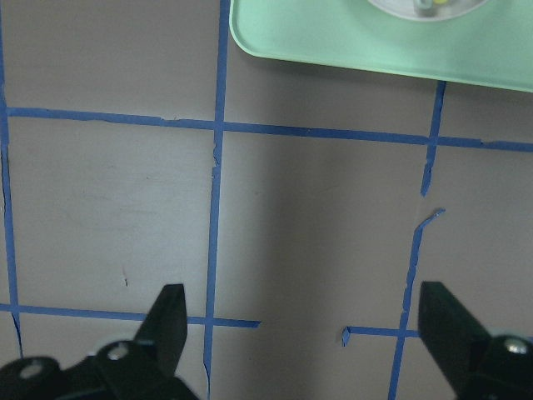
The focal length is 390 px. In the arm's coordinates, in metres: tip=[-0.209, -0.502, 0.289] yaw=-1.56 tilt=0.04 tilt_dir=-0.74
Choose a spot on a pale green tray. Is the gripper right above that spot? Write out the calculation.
Pale green tray: at (480, 47)
Going straight down, the gripper lands at: (283, 187)
Error right in the image ≈ 0.208 m
Error up in the image ≈ 0.146 m
Image right, in the arm's axes = (cos(yaw), sin(yaw)) = (cos(-1.56), sin(-1.56)) = (0.011, -1.000)
Image up, in the arm's axes = (-sin(yaw), cos(yaw)) = (1.000, 0.011)
Move = error right × image right + error up × image up = 0.208 × (0.011, -1.000) + 0.146 × (1.000, 0.011) = (0.148, -0.206) m
Goal = tip + move = (-0.209, -0.502) + (0.148, -0.206) = (-0.061, -0.708) m
Length of the move = √(0.148² + (-0.206)²) = 0.254 m
Lined up (within 0.02 m)? 0.254 ≥ 0.02, so no
